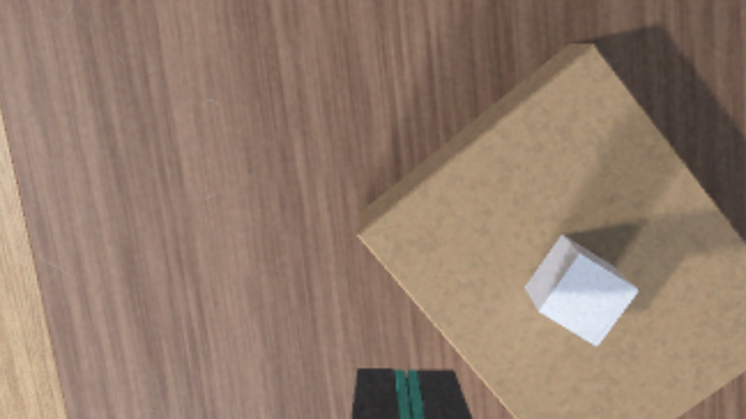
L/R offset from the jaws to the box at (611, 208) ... right: 7 cm
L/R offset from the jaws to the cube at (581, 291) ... right: 6 cm
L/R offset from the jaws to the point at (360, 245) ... left: 1 cm
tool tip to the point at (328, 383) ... 12 cm
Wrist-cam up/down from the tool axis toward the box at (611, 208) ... up
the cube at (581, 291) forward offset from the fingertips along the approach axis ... 5 cm
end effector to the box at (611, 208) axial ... 7 cm
